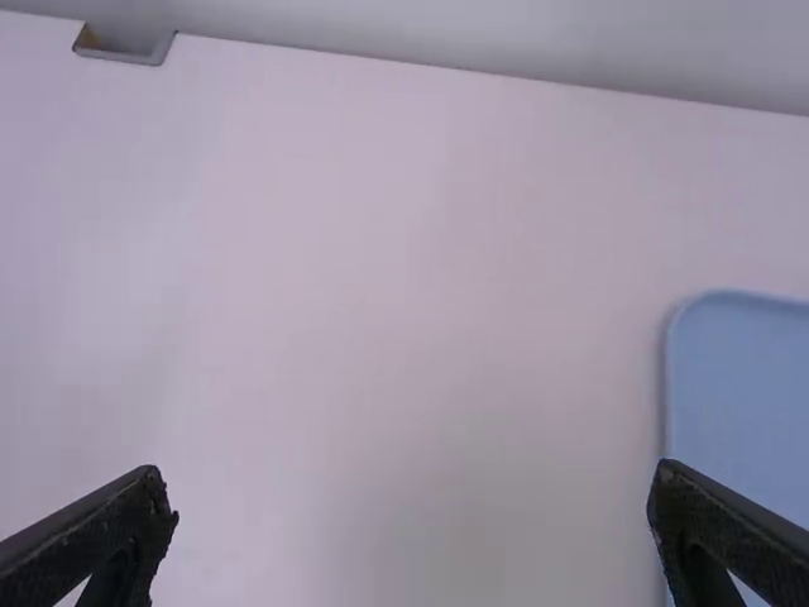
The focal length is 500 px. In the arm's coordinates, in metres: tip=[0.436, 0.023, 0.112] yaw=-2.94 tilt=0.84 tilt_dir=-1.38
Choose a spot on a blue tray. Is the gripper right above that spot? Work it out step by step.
Blue tray: pixel (746, 393)
Where the gripper would land: (407, 504)
Error right in the picture ≈ 0.170 m
Error up in the picture ≈ 0.050 m
Picture right, in the arm's axes = (cos(yaw), sin(yaw)) = (cos(-2.94), sin(-2.94)) = (-0.980, -0.200)
Picture up, in the arm's axes = (-sin(yaw), cos(yaw)) = (0.200, -0.980)
Move = error right × picture right + error up × picture up = 0.170 × (-0.980, -0.200) + 0.050 × (0.200, -0.980) = (-0.157, -0.083) m
New position = tip + move = (0.436, 0.023) + (-0.157, -0.083) = (0.279, -0.060) m
Length of the move = √((-0.157)² + (-0.083)²) = 0.178 m
Lined up (within 0.02 m)? 0.178 ≥ 0.02, so no
